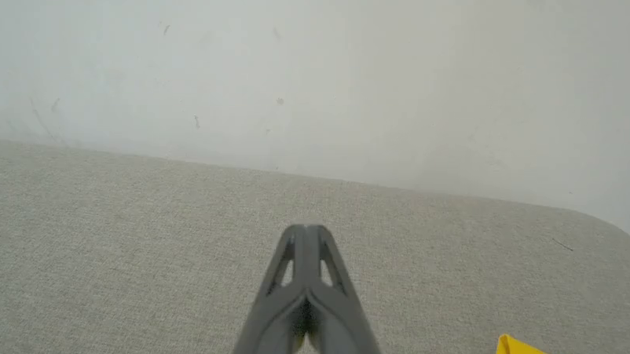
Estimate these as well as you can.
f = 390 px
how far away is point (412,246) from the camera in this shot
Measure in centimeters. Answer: 36.3
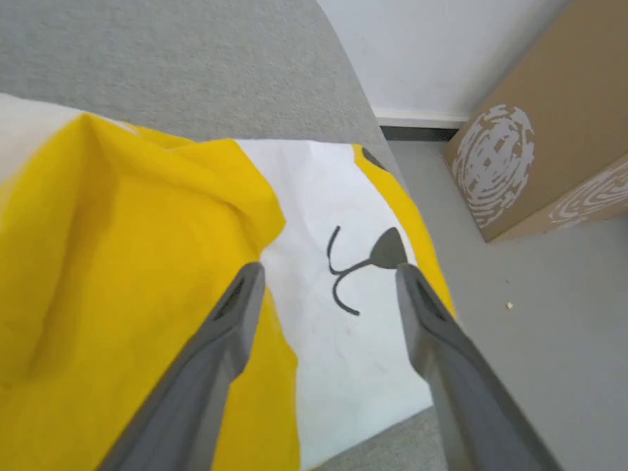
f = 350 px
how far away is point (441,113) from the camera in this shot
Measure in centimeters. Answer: 79.1
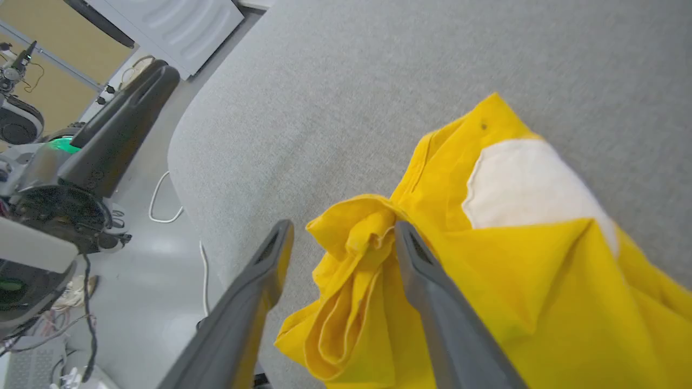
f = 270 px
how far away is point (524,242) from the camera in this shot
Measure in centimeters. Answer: 12.0
